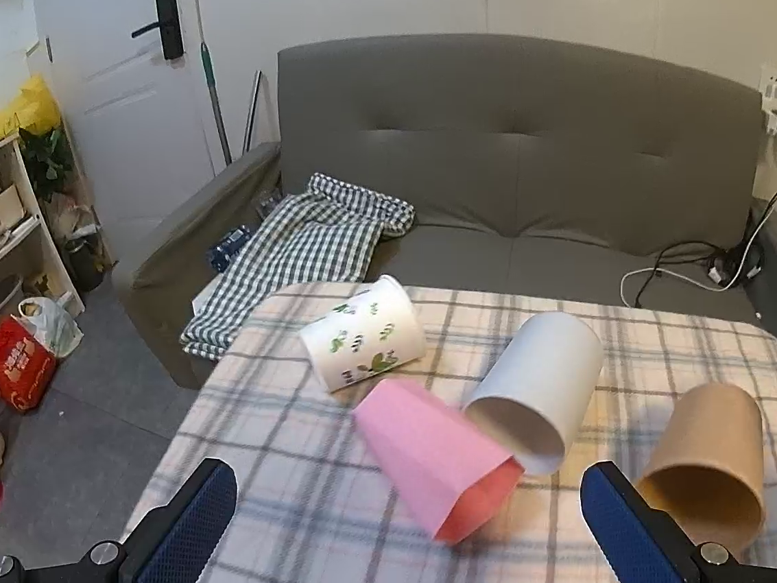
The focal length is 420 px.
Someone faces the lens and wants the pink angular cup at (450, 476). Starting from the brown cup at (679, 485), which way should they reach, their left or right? right
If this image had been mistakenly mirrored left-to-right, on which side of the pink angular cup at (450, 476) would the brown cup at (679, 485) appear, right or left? left
